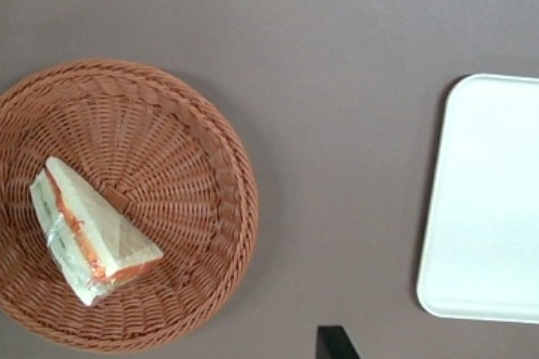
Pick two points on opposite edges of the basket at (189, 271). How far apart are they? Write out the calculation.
True span ≈ 29.2 cm
Edges: (105, 60), (105, 352)
Apparent span = 352 - 60 = 292 px
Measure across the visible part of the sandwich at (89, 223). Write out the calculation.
True span ≈ 7.8 cm
Edges: (55, 262), (109, 202)
Apparent span = sqrt((109 - 55)^2 + (262 - 202)^2) = 81 px
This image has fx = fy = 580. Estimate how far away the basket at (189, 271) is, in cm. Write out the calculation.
Distance from the camera = focal length * true span / apparent span = 580 * 29.2 / 292 = 58.0 cm
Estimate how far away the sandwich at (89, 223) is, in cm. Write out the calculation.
Distance from the camera = focal length * true span / apparent span = 580 * 7.8 / 81 = 55.9 cm
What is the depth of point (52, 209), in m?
0.543
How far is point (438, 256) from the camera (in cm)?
62.4
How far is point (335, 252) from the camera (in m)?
0.625
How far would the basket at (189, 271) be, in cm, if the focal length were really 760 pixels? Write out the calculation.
Distance from the camera = focal length * true span / apparent span = 760 * 29.2 / 292 = 76.0 cm
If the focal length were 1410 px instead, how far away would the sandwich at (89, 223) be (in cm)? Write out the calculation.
Distance from the camera = focal length * true span / apparent span = 1410 * 7.8 / 81 = 135.8 cm
